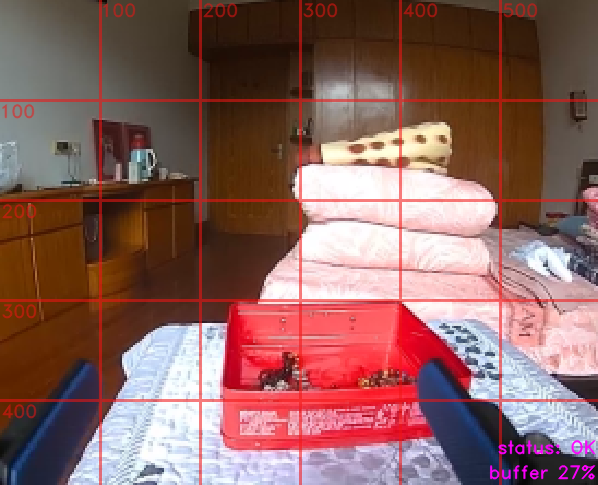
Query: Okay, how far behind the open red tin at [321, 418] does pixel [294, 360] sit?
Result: 15 centimetres.
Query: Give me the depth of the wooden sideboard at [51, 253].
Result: Maybe 154 centimetres.
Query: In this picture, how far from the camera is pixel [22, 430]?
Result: Close to 6 centimetres.
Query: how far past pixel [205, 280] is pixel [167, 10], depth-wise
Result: Roughly 56 centimetres.
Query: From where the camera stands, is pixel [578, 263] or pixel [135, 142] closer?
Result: Pixel [578, 263], I think.
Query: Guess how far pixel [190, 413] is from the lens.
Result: I'd estimate 37 centimetres.
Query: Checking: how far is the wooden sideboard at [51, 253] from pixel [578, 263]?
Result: It's about 227 centimetres.
